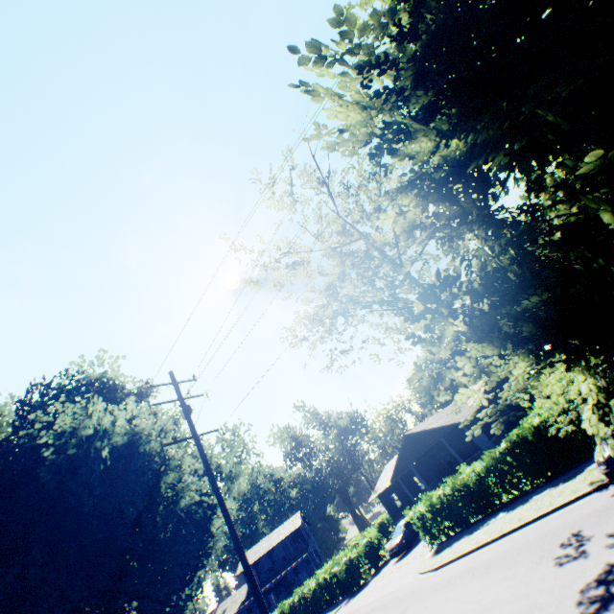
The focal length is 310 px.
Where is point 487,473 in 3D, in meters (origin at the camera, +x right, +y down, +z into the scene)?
(9.81, 9.03, 16.66)

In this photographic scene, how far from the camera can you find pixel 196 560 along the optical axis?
2217 cm

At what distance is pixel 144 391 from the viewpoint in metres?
29.3

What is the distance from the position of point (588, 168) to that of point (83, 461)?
2302cm

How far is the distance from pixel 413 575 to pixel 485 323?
2131cm

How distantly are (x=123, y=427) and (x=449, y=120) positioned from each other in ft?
77.0

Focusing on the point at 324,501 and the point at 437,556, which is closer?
the point at 437,556

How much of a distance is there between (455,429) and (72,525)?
3147 cm

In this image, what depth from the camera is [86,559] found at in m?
17.2

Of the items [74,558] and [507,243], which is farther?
[74,558]

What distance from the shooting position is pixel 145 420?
74.2ft

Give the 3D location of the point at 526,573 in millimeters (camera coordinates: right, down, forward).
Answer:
(6471, 7859, 9062)

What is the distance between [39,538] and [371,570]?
24.7 meters

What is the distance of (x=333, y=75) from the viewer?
2525 mm

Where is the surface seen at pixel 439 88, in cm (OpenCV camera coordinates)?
(96, -157, 221)

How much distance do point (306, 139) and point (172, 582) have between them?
99.6 feet

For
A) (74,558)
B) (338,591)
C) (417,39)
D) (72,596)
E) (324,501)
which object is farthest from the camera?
(324,501)

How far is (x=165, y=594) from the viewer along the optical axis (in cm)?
2288

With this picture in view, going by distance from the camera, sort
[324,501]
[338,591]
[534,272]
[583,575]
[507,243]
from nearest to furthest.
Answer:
[507,243]
[534,272]
[583,575]
[338,591]
[324,501]

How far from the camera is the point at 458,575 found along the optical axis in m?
12.7

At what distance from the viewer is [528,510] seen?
1291 centimetres

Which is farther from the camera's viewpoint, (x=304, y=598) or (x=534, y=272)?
(x=304, y=598)

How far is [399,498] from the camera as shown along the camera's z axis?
1476 inches
